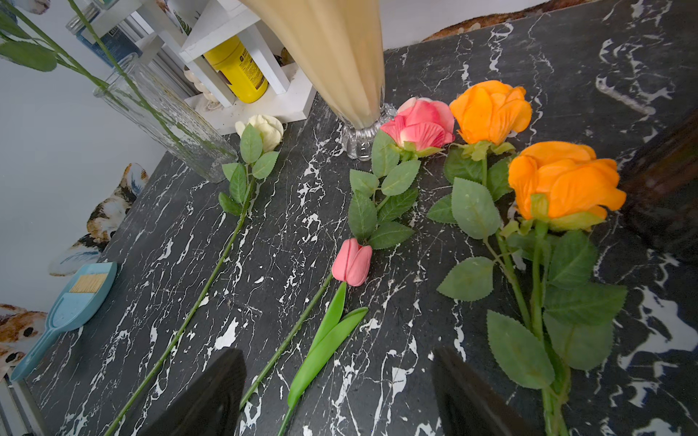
Operator: Which of the cream rose near (x=264, y=130) or the pink rose near (x=419, y=123) would a ball rolled straight from the camera at constant speed take longer to hit, if aimed at each in turn?
Robot: the cream rose
Operator: Would the cream rose near (x=264, y=130) need a longer hook than the pink tulip near (x=351, y=262) to pull it in to the camera?
Robot: yes
Operator: If a cover slid in from the right edge of the image, would the pink rose near (x=419, y=123) be hidden after or before the cream rose near (x=264, y=130)?
Robot: before
Operator: After applying np.flipud to the image, which would appear lower, the pink tulip near (x=351, y=262) or the cream rose near (x=264, y=130)?
Robot: the cream rose
